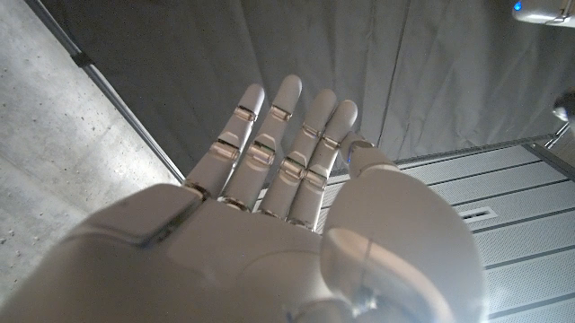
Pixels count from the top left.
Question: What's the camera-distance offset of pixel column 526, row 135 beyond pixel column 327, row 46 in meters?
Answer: 0.311

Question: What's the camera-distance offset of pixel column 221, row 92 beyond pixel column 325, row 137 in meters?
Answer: 0.434

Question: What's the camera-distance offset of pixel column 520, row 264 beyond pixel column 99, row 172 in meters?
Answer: 0.649

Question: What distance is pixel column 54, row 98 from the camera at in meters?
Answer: 0.473

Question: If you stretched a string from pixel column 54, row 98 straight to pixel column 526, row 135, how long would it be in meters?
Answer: 1.566

